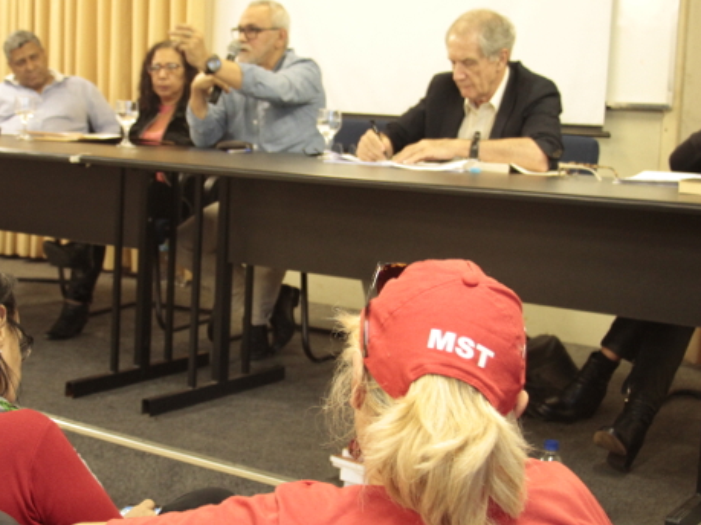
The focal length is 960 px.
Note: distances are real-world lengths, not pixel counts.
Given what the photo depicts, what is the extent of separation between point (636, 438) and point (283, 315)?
1445 mm

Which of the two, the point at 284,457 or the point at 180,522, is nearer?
the point at 180,522

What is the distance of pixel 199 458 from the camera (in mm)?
2245

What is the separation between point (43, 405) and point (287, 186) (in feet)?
2.99

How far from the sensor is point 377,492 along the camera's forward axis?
70 cm

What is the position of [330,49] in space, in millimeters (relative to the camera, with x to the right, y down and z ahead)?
(-89, -935, 4234)

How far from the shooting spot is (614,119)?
368cm

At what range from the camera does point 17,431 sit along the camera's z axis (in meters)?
0.99

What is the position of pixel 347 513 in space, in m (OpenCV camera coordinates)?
(0.00, 0.18, 0.69)

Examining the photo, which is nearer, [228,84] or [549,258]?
[549,258]

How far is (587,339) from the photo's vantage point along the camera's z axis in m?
3.82

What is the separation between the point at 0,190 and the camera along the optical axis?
3129 mm

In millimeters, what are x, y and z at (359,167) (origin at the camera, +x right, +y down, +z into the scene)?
(24, -259, 2625)

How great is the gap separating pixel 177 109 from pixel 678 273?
2.37 metres

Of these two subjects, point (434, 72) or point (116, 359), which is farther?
point (434, 72)

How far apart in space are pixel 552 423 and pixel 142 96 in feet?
7.39

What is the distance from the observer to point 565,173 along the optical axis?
279cm

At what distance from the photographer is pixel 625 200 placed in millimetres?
1955

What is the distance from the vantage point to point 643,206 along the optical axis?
1942 millimetres

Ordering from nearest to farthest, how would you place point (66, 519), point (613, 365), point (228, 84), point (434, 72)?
1. point (66, 519)
2. point (613, 365)
3. point (228, 84)
4. point (434, 72)

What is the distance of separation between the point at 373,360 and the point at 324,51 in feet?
12.0

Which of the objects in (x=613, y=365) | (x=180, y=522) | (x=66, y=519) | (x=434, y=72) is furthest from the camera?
(x=434, y=72)

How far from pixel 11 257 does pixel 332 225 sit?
10.4 feet
